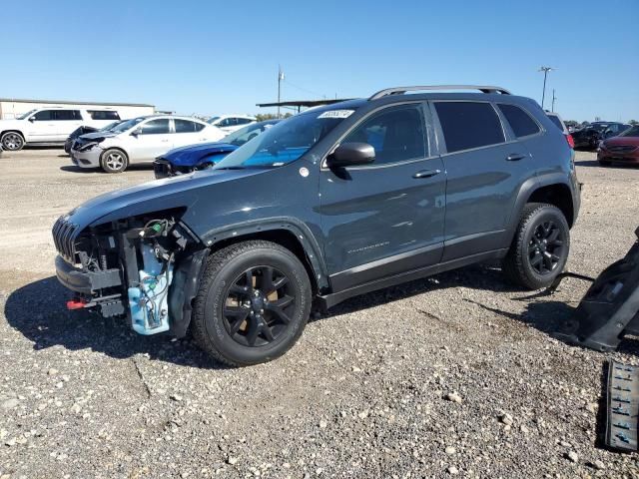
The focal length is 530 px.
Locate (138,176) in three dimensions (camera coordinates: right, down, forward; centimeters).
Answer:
(-510, -179, 1482)

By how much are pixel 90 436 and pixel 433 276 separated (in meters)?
3.69

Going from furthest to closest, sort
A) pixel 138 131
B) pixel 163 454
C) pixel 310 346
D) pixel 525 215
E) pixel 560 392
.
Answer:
pixel 138 131
pixel 525 215
pixel 310 346
pixel 560 392
pixel 163 454

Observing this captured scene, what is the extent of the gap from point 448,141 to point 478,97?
74 centimetres

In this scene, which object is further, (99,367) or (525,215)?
(525,215)

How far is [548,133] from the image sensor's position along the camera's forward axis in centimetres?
511

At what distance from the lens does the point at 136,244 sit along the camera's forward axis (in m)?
3.36

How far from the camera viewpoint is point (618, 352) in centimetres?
374

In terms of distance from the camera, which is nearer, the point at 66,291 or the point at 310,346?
the point at 310,346

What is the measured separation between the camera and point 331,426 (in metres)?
2.97

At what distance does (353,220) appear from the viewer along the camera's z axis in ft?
12.6

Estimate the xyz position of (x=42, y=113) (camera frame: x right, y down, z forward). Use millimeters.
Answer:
(-12274, -5595, 23312)

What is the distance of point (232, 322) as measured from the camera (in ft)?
11.5

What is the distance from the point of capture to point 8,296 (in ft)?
16.4

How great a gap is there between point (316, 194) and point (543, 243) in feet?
8.45

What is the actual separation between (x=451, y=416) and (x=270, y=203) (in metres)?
1.75

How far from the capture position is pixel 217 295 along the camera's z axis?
3357 mm

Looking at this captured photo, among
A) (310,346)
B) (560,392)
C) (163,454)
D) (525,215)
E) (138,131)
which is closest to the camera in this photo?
(163,454)

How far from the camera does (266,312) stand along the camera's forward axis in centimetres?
363

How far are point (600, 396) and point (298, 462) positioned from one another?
1.91 m

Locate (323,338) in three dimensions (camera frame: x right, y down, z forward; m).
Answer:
(0.04, 0.78, 4.12)

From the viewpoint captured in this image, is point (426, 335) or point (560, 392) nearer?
point (560, 392)

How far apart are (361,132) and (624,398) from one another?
8.16 feet
